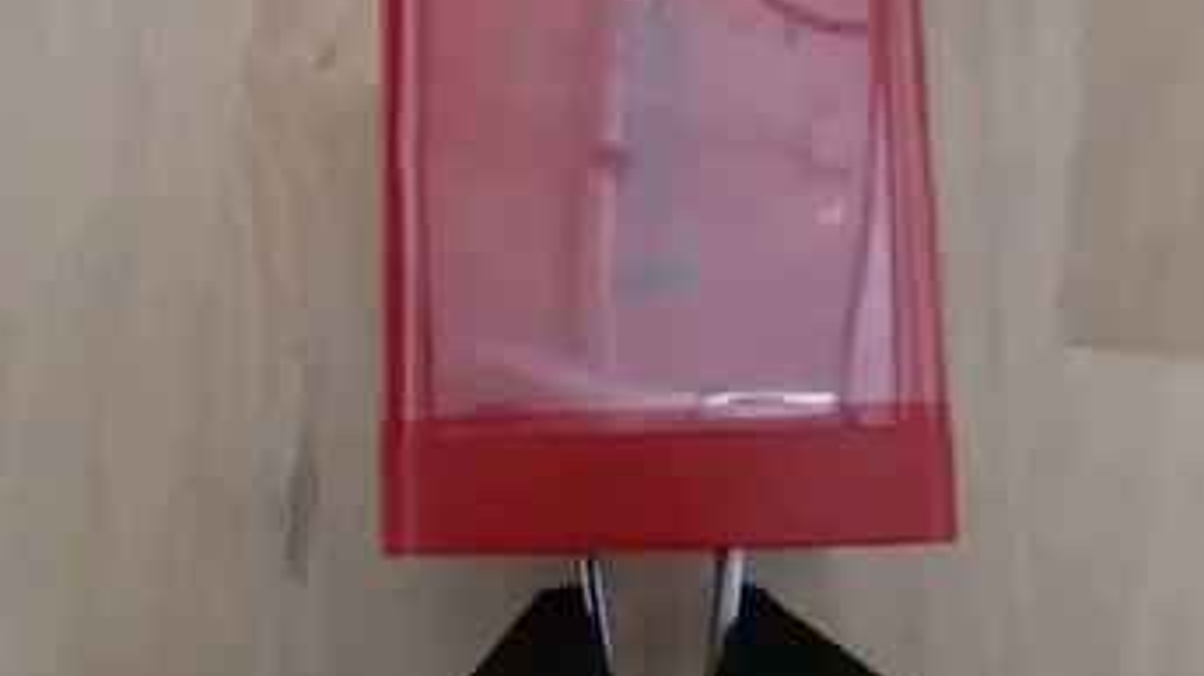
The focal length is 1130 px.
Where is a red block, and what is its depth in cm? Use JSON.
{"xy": [663, 204], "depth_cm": 8.7}
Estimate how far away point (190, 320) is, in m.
0.123
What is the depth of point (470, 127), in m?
0.087
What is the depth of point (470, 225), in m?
0.087
